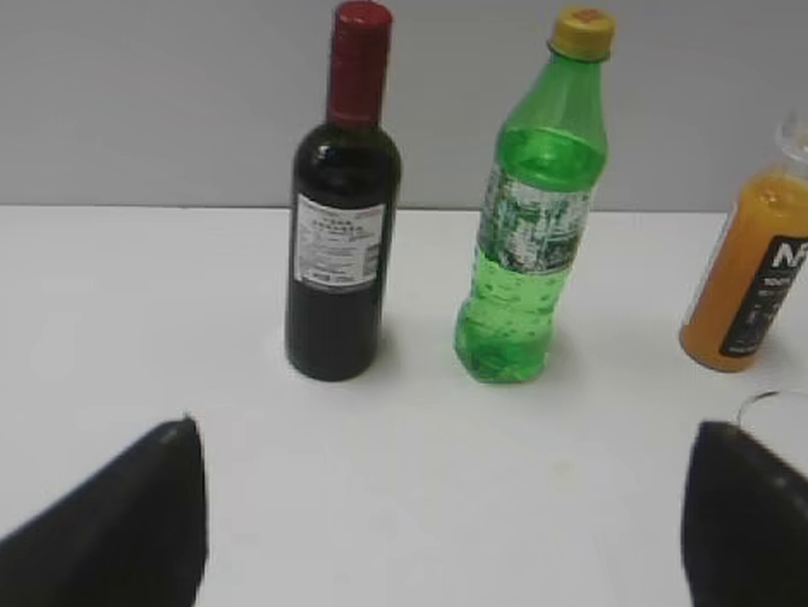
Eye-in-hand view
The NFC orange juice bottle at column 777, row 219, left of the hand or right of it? Hmm, right.
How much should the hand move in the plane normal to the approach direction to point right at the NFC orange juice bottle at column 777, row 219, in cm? Move 20.1 cm to the right and 8.6 cm down.
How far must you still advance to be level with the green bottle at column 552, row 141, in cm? Approximately 33.2 cm.
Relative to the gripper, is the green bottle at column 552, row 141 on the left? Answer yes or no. no
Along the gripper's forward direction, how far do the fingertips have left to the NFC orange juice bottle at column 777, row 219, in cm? That'd be 37.1 cm.
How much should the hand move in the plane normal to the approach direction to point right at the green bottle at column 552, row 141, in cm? Aligning the claw with the green bottle at column 552, row 141 in the gripper frame takes 6.2 cm to the right and 3.1 cm down.
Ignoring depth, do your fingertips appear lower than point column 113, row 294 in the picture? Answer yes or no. Yes.
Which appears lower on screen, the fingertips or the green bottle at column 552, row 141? In the image, the fingertips appear lower than the green bottle at column 552, row 141.
